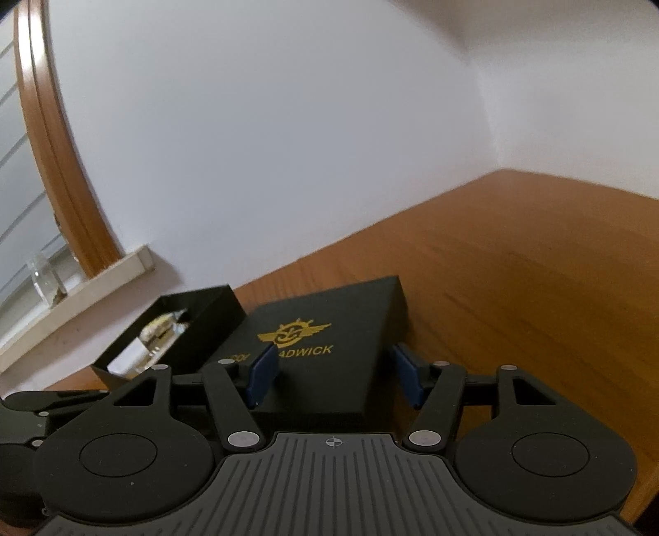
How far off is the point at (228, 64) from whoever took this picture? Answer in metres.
0.309
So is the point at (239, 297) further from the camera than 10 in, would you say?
yes
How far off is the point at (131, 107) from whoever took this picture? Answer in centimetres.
29.0
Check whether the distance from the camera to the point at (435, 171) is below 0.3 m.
no
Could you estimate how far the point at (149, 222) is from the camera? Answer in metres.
0.352
